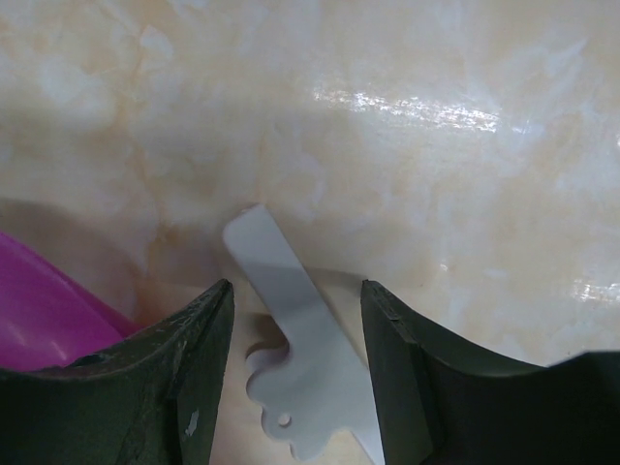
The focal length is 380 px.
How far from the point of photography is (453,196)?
14.3 centimetres

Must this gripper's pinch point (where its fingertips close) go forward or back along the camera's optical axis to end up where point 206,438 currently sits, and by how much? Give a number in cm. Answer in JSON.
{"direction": "back", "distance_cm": 4.3}

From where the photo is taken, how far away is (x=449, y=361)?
0.07m

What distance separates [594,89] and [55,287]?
199mm

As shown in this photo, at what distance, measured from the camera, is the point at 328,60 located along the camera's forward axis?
13.2cm

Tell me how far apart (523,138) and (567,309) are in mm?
73

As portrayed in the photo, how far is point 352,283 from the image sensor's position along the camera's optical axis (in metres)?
0.15

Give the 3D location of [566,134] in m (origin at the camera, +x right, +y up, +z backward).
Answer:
(0.094, 0.037, -0.137)

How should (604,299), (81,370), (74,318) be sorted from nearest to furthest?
1. (81,370)
2. (74,318)
3. (604,299)

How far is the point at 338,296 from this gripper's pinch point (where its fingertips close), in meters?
0.02

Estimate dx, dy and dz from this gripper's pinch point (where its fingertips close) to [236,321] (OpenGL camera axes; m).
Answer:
(-0.026, -0.015, -0.007)

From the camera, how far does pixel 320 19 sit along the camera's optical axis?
128mm

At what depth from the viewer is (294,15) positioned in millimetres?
128

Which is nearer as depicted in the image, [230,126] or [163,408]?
[163,408]

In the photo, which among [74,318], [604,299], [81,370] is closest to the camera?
[81,370]

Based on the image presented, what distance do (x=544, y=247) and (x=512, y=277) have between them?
0.02 metres

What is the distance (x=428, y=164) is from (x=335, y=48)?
0.173 feet

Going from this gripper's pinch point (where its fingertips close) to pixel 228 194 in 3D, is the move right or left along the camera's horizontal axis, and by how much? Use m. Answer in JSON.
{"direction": "left", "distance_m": 0.027}

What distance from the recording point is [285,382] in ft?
0.47

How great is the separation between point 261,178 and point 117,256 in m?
0.07

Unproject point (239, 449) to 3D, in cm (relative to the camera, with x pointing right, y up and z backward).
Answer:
(-3.2, -9.8, -17.2)

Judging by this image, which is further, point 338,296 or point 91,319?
point 338,296

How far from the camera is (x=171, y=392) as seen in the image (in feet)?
0.26

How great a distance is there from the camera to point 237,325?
15.7 centimetres

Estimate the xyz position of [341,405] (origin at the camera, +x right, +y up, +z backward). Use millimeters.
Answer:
(13, -68, -152)
